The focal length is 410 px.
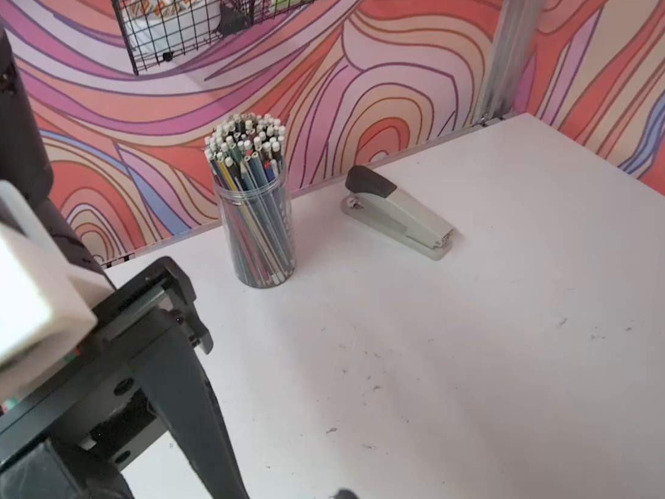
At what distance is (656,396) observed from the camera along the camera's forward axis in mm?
442

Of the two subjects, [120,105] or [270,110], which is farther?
[270,110]

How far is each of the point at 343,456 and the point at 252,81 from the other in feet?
1.524

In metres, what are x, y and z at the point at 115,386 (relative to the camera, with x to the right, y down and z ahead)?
(-0.074, 0.044, 0.124)

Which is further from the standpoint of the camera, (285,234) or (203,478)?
(285,234)

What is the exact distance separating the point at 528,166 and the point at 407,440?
0.412m

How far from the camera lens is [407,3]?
2.053ft

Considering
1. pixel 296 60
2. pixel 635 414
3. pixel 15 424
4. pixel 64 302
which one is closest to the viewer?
pixel 64 302

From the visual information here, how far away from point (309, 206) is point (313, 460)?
0.345 meters

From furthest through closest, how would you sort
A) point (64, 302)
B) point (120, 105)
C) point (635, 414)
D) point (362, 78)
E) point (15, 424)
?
point (362, 78) > point (120, 105) > point (635, 414) > point (15, 424) > point (64, 302)

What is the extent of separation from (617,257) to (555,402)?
0.193 meters

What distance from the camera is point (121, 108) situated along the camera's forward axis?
513 millimetres

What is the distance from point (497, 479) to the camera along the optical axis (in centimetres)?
38.6

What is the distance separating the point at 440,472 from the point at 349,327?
16.0 centimetres

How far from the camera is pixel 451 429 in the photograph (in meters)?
0.412

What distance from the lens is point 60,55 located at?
44.2 cm

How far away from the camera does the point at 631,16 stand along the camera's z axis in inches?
23.64

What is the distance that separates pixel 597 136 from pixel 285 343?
49.3cm

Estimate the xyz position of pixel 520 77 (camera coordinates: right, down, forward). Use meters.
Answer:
(0.267, -0.239, 0.745)

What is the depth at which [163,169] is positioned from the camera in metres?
0.589

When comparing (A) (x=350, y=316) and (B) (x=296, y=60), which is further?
(B) (x=296, y=60)

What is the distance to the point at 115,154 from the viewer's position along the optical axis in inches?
21.33

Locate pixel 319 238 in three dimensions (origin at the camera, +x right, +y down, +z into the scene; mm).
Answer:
(-23, -13, 582)
